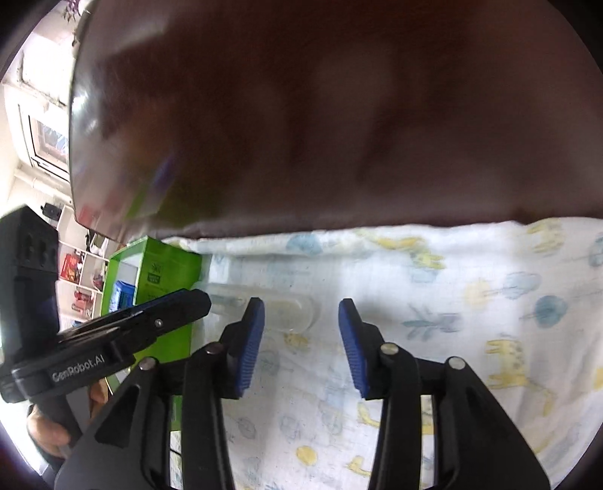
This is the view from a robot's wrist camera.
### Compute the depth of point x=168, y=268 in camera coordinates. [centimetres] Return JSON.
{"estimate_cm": 23.4}

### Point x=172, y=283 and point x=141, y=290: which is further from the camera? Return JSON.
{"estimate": "point x=172, y=283"}

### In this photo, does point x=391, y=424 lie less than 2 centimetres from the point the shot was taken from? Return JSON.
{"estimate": false}

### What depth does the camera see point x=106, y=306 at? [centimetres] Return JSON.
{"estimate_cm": 35.1}

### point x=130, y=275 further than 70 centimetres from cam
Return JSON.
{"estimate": false}

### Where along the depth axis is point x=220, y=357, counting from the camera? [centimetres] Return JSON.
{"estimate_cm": 7.7}

